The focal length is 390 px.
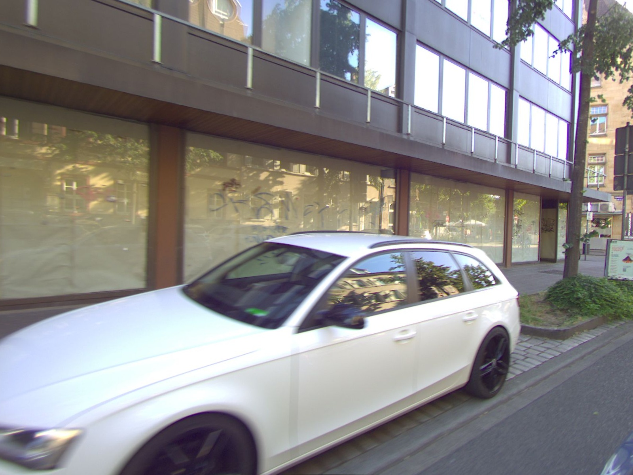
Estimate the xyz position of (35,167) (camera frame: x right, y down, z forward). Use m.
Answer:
(-3.86, -0.93, 5.54)

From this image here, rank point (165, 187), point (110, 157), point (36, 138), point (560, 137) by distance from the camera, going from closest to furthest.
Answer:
point (36, 138) → point (110, 157) → point (165, 187) → point (560, 137)

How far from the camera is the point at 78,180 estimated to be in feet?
19.2

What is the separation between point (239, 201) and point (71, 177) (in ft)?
8.68

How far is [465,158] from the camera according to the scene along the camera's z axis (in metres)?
9.62

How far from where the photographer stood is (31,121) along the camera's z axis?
550 cm

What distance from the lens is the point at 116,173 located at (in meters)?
6.18

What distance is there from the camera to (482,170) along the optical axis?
10.4 meters

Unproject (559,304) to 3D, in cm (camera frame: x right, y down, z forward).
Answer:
(438, 116, 693)

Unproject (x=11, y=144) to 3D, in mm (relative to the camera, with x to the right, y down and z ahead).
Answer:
(-4057, -1190, 5384)

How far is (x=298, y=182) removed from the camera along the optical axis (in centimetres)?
826

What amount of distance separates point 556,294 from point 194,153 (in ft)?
24.9

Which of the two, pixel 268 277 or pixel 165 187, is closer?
pixel 268 277

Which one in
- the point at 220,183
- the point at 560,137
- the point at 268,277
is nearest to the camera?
the point at 268,277

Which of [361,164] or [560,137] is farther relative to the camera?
[560,137]

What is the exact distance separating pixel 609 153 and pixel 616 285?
2962 centimetres

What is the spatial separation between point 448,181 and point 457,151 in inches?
84.9

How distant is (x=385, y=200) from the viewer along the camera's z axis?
10.5m

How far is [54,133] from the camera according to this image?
18.6 feet

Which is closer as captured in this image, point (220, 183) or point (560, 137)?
point (220, 183)

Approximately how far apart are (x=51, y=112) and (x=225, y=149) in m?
2.62

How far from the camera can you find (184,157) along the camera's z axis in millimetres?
6743

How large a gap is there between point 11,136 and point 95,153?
0.97 m
